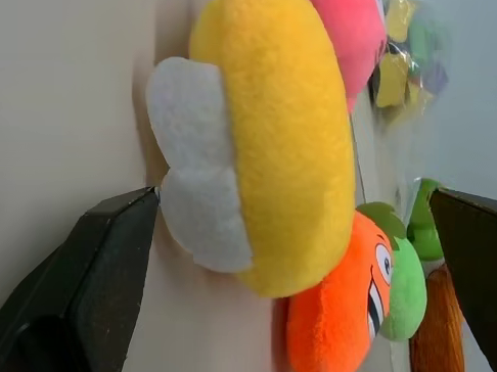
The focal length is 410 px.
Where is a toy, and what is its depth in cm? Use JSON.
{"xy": [251, 123], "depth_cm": 10.8}
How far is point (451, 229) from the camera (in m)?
0.094
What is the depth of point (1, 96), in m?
0.083
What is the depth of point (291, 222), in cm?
11.5
